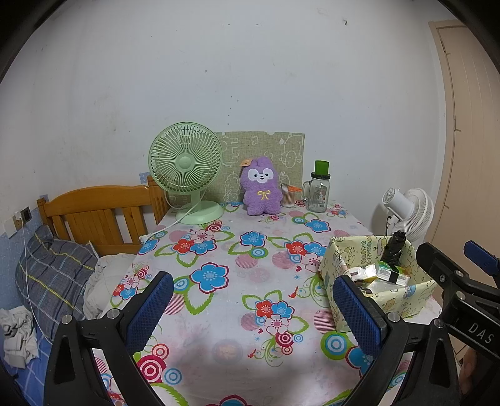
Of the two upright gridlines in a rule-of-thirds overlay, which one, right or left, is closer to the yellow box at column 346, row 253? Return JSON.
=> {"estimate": "right"}
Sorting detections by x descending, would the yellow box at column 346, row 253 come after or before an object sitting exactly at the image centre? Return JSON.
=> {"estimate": "before"}
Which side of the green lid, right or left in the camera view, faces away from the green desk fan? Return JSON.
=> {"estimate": "right"}
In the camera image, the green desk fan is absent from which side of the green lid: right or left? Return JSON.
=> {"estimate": "right"}
